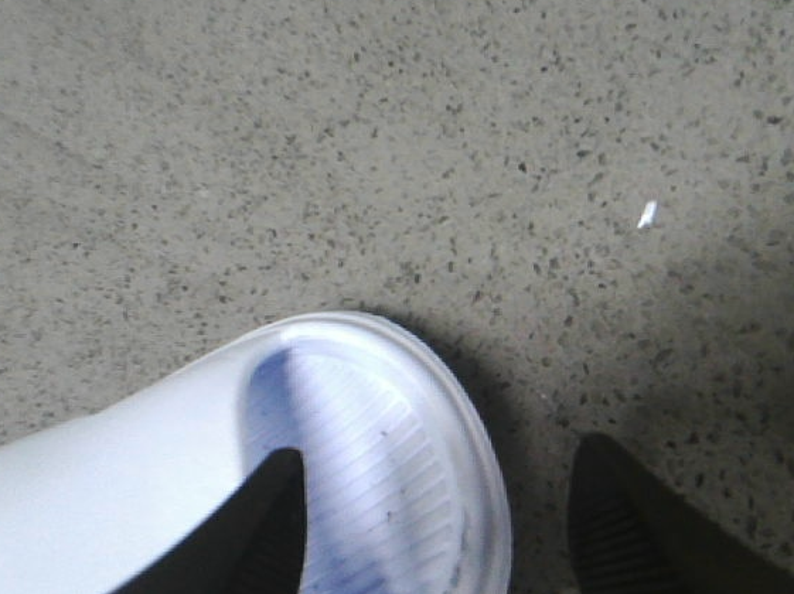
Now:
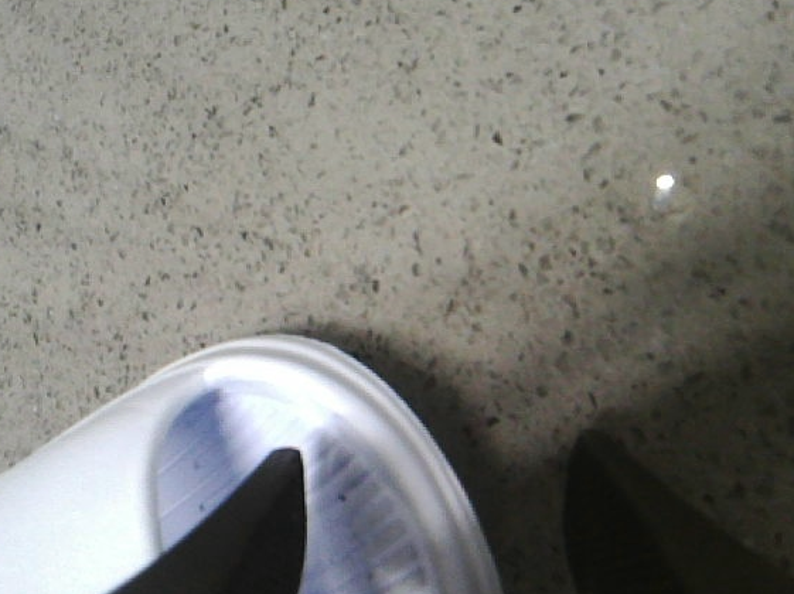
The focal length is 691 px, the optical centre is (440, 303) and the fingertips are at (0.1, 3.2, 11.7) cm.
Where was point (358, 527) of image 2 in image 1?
[396, 455]
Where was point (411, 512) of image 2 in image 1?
[440, 441]
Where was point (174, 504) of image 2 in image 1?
[250, 439]
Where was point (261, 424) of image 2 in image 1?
[321, 378]
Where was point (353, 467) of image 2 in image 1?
[395, 409]
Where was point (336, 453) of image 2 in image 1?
[381, 398]
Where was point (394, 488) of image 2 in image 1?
[427, 423]
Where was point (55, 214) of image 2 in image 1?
[151, 216]
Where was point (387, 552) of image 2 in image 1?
[418, 471]
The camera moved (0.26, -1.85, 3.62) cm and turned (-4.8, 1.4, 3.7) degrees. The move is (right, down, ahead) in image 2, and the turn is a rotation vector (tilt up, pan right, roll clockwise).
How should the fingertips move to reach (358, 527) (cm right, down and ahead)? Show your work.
Match in image 1: (396, 455)
Lens distortion: small
With the camera's turn undone = (396, 455) rotated by (4.8, -1.4, -3.7) degrees = (388, 399)
Parallax in y = 399 − 527 = -128 px
Pixels from centre = 399 − 303 = 96 px
Depth = (focal length × move down − pixels from centre × move ahead) / parallax = (691 × (-1.85) − 96 × 3.62) / (-128) = (-1278.35 − 347.52) / (-128) = -1625.87 / (-128) = 12.7 cm
Right of the camera = (x − centre x) × depth / focal length = (358 − 440) × 12.7 / 691 = -1.5 cm
Down from the camera = (y − centre y) × depth / focal length = (527 − 303) × 12.7 / 691 = 4.1 cm
Offset = (right, down, depth) − fingertips = (-1.5, 4.1, 12.7) − (0.1, 3.2, 11.7) = (-1.6, 0.9, 1.0) cm
Between the fingers? maybe
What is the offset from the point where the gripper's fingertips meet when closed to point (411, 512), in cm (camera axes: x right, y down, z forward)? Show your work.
Match in image 1: (440, 441)
Lens distortion: small
With the camera's turn undone = (440, 441) rotated by (4.8, -1.4, -3.7) degrees = (430, 382)
Parallax in y = 382 − 512 = -130 px
Pixels from centre = 382 − 303 = 79 px
Depth = (focal length × move down − pixels from centre × move ahead) / parallax = (691 × (-1.85) − 79 × 3.62) / (-130) = (-1278.35 − 285.98) / (-130) = -1564.33 / (-130) = 12.0 cm
Right of the camera = (x − centre x) × depth / focal length = (411 − 440) × 12.0 / 691 = -0.5 cm
Down from the camera = (y − centre y) × depth / focal length = (512 − 303) × 12.0 / 691 = 3.6 cm
Offset = (right, down, depth) − fingertips = (-0.5, 3.6, 12.0) − (0.1, 3.2, 11.7) = (-0.6, 0.4, 0.3) cm
Between the fingers? yes
